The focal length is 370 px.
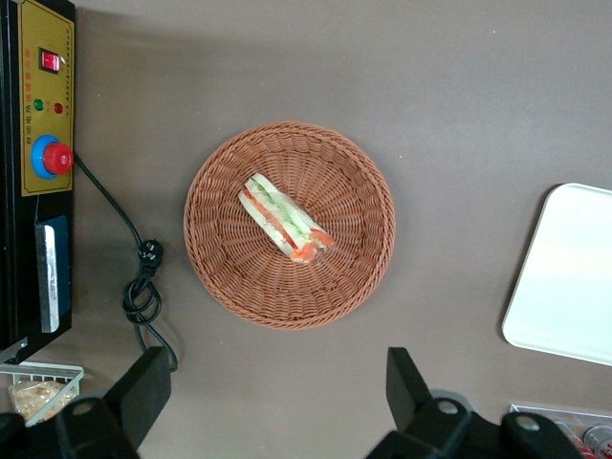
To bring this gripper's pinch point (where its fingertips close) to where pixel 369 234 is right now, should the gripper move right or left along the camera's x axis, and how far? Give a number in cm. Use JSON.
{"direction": "right", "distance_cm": 10.1}

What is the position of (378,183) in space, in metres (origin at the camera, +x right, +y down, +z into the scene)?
(0.093, -0.069, 0.497)

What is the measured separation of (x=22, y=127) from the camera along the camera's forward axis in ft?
1.429

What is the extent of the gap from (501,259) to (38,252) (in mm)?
659

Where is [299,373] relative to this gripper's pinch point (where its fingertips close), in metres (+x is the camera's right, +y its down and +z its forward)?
(-0.003, 0.180, 0.456)

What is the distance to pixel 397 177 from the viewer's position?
550 mm

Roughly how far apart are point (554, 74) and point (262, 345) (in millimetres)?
593

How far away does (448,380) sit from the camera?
2.020 ft

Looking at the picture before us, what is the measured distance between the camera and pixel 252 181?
0.521 m

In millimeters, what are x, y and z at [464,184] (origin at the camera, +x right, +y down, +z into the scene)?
(231, -75, 550)

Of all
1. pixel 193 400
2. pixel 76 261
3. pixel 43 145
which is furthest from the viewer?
pixel 193 400

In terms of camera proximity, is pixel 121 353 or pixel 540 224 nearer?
pixel 540 224

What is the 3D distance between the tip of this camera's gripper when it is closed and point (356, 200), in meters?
0.400

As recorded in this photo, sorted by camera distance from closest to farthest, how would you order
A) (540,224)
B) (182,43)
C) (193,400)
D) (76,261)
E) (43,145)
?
(43,145)
(182,43)
(540,224)
(76,261)
(193,400)

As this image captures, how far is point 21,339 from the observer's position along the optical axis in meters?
0.488

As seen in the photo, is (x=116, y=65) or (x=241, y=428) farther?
(x=241, y=428)

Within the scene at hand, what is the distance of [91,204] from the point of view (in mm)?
571

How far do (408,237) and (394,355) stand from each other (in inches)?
17.72

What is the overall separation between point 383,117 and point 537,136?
0.225 meters

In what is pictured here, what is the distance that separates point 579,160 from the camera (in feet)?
1.765

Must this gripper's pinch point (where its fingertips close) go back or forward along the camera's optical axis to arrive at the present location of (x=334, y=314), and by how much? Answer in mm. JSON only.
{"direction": "forward", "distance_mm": 375}

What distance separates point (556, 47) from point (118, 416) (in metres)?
0.645

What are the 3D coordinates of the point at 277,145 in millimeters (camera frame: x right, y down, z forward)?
(-43, -124, 520)

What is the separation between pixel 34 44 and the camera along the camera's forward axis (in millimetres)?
440

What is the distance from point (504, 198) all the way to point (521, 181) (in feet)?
0.112

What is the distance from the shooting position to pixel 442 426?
3.81 inches

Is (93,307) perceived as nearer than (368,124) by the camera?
No
